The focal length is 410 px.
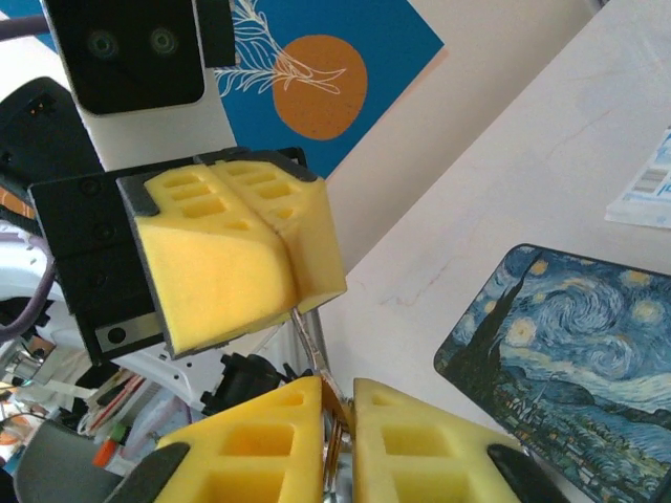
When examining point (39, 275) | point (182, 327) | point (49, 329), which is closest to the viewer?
point (182, 327)

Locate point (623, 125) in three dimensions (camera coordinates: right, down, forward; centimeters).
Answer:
(31.1, -13.6, 43.8)

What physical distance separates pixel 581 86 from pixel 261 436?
2.068 feet

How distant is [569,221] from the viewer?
0.415 m

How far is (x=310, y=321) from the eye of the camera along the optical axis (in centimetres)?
73.3

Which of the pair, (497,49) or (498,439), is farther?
(497,49)

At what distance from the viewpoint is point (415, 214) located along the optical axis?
679 mm

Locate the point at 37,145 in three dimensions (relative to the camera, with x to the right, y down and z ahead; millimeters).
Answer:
(-136, -49, 187)

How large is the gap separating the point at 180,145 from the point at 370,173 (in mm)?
606

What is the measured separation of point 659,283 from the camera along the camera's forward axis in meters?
0.236

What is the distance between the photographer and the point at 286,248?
83mm

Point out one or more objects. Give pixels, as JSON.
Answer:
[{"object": "thin silvery key", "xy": [311, 349]}]

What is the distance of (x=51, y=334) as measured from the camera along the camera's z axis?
1.373 ft

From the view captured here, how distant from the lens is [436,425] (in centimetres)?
7.1

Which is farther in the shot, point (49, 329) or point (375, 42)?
point (375, 42)

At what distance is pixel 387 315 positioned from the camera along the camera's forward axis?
0.565 metres

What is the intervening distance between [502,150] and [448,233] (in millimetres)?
149

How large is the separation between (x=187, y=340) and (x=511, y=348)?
0.837 feet
